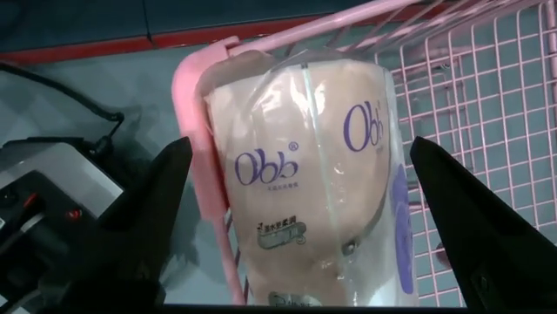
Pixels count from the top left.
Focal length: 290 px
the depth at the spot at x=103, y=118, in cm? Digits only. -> 81.4
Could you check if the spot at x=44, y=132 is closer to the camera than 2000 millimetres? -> Yes
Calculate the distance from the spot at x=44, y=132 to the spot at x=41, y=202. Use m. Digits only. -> 0.283
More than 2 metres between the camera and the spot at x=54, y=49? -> No
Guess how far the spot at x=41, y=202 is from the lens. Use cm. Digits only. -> 65.6
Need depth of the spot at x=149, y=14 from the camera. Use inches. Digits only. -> 28.5
